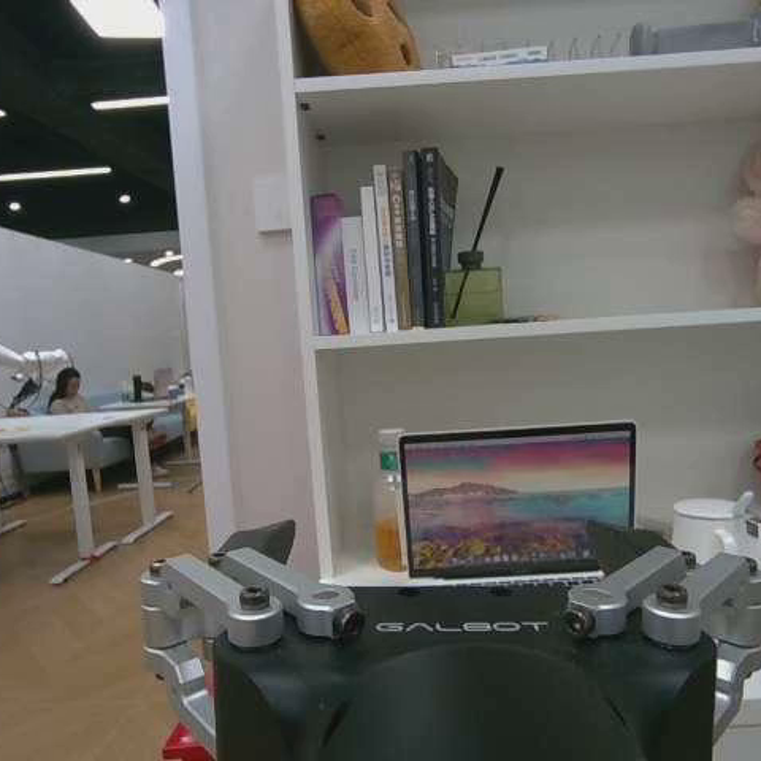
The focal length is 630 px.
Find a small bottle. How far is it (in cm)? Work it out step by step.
Position in the image: (387, 482)
Endpoints: (389, 430), (389, 569)
Apparent size = 569 - 430 = 139 px
Physical size: about 20.4 cm
Depth = focal length * physical size / apparent size = 630 * 20.4 / 139 = 92.5 cm
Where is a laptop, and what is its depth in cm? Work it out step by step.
Position in the image: (500, 503)
Endpoints: (405, 510), (633, 501)
Apparent size = sqrt((633 - 405)^2 + (510 - 501)^2) = 228 px
Physical size: about 29.6 cm
Depth = focal length * physical size / apparent size = 630 * 29.6 / 228 = 81.8 cm
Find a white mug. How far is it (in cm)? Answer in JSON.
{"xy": [709, 527], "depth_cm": 76.0}
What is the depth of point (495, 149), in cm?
107.0
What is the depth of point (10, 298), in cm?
471.7
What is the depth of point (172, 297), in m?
6.254
